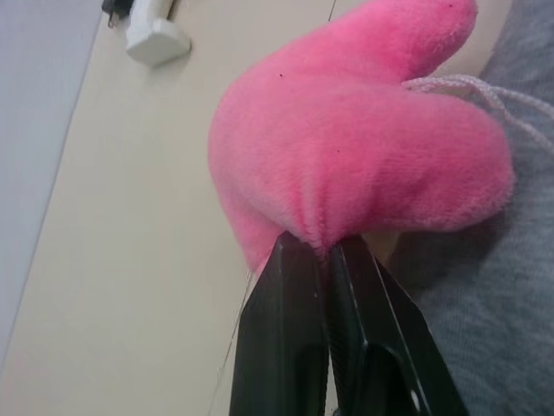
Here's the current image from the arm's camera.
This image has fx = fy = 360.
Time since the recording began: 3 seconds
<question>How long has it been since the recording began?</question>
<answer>It has been 3 seconds since the recording began.</answer>
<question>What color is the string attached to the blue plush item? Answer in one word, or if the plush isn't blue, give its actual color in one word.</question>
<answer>Pink</answer>
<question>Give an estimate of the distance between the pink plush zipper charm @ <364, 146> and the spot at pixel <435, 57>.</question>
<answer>6.1 centimeters</answer>
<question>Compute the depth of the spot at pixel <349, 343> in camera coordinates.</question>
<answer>6.4 centimeters</answer>
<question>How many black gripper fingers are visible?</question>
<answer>Two fingers.</answer>
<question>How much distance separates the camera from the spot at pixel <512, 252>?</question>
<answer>8.0 centimeters</answer>
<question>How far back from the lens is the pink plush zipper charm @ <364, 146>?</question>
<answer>7.3 centimeters</answer>
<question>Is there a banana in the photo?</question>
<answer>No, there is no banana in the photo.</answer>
